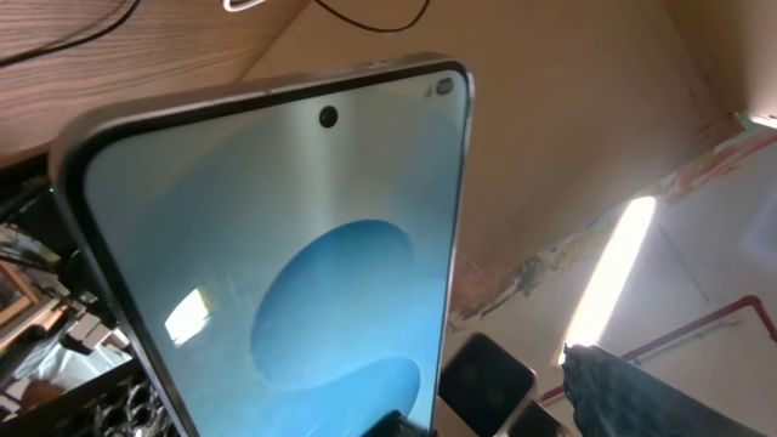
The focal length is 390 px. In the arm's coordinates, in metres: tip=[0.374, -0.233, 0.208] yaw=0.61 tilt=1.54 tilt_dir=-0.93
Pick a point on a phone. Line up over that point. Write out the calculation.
Phone: at (260, 194)
Spot straight below the gripper: (365, 341)
Gap right in the image ~ 0.019 m (measured in the arm's xy plane; from this camera angle, the point appears left of the landing spot)
Gap up in the image ~ 0.016 m
Image right, in the arm's axes = (cos(yaw), sin(yaw)) = (cos(0.61), sin(0.61)) = (0.820, 0.573)
Image up, in the arm's axes = (-sin(yaw), cos(yaw)) = (-0.573, 0.820)
Move = gap right * image right + gap up * image up = 0.019 * (0.820, 0.573) + 0.016 * (-0.573, 0.820) = (0.006, 0.024) m
Target = tip + move = (0.374, -0.233) + (0.006, 0.024) = (0.380, -0.209) m
Distance to move = sqrt(0.006**2 + 0.024**2) = 0.025 m
Lined up before moving (within 0.02 m)? 0.025 >= 0.02, so no
